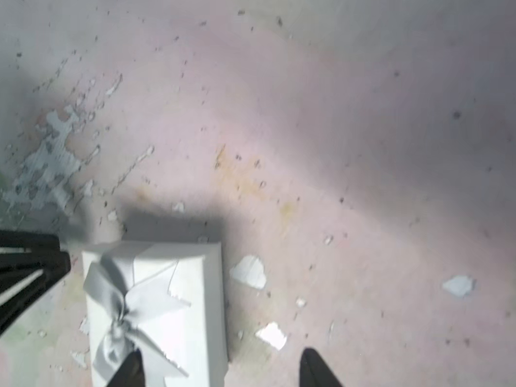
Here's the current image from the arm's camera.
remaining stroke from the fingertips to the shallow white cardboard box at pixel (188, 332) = 50 millimetres
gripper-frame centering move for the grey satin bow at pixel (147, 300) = Left by 35 millimetres, down by 38 millimetres
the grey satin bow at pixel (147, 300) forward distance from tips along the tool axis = 59 millimetres
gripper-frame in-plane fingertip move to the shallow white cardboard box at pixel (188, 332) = Left by 14 millimetres, down by 48 millimetres
